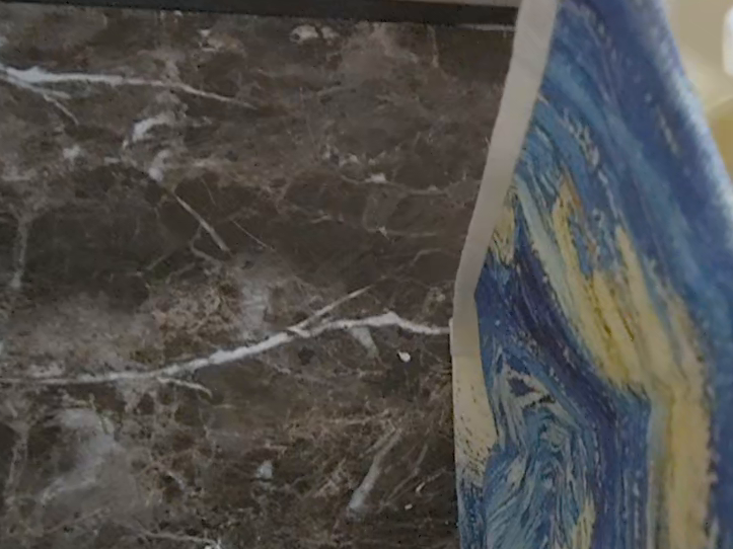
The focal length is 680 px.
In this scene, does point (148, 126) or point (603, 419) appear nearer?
point (603, 419)

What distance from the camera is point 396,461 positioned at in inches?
14.03

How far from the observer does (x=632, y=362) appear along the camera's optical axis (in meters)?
0.112

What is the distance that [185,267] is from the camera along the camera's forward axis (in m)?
0.406

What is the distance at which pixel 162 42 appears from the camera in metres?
0.467

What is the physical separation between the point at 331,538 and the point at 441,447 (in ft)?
0.210

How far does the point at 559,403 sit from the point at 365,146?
0.969 ft

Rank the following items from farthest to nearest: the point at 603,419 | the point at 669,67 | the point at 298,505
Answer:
the point at 298,505 > the point at 603,419 > the point at 669,67

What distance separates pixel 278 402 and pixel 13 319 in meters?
0.130

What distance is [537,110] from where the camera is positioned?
0.142 meters

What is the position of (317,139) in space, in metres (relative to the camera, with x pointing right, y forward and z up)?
(-0.024, 0.436, 0.075)

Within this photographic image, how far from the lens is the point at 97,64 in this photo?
46.0cm

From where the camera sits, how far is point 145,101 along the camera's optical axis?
1.473 ft

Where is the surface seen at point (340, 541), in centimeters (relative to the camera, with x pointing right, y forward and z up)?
(-0.9, 34.4, -11.9)

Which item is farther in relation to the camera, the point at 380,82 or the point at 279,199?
the point at 380,82

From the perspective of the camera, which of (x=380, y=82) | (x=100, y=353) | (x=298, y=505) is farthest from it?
(x=380, y=82)

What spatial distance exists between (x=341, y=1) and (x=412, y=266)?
0.661ft

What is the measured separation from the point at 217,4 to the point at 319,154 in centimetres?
12.7

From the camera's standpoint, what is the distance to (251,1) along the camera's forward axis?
0.492m

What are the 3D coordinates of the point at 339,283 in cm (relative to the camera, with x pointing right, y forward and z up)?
(-1.1, 39.8, -0.5)

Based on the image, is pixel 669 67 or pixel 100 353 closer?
pixel 669 67

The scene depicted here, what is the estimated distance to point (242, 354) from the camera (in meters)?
0.385

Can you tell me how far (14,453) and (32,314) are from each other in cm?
6.4
